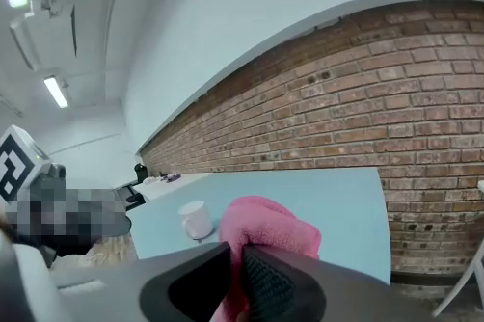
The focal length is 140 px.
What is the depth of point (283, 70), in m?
0.64
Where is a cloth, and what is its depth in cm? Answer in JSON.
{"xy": [264, 223], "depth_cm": 9.8}
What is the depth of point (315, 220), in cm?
33.8
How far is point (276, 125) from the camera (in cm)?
78.3
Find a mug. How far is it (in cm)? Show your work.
Position in the image: (196, 220)
Edges: (182, 225), (209, 215)
Span in pixels = √((209 − 182)² + (225 − 215)²) = 29 px
Actual span ≈ 8.1 cm
Distance from the camera = focal length × actual span / span in pixels = 140 × 8.1 / 29 = 39.1 cm
